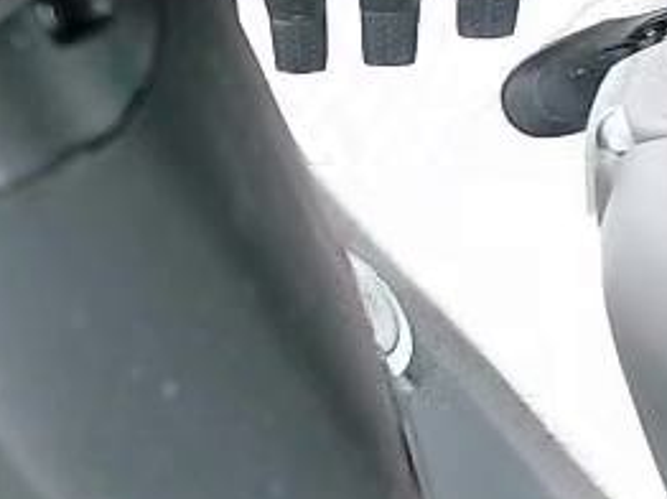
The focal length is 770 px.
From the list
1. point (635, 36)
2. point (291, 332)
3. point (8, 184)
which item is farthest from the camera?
point (635, 36)

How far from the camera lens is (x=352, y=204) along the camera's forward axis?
633mm

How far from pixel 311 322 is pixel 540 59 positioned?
0.506 m

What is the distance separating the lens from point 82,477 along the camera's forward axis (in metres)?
0.072

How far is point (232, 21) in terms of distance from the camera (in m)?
0.066

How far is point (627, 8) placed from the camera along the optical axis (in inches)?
20.25

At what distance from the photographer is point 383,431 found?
0.304 ft

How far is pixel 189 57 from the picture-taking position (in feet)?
0.196

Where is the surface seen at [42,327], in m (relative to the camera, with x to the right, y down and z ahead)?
(-0.024, 0.006, 0.062)

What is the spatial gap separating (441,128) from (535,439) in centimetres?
25.8

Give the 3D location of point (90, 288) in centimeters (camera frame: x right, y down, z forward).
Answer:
(-2.0, 0.3, 6.2)

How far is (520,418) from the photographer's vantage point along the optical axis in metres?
0.639

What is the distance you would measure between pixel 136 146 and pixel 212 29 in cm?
1.2

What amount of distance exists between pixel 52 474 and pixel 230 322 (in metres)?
0.022

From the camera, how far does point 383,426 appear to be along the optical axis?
0.305 feet

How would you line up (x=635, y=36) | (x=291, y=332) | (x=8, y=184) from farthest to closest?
(x=635, y=36) > (x=291, y=332) > (x=8, y=184)

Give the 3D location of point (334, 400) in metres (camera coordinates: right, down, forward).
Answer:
(0.000, 0.015, 0.083)

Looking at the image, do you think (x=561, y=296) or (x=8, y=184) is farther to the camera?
(x=561, y=296)

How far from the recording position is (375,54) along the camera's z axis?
18.9 centimetres

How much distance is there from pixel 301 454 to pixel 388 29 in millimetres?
122

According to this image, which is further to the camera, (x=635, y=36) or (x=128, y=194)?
(x=635, y=36)
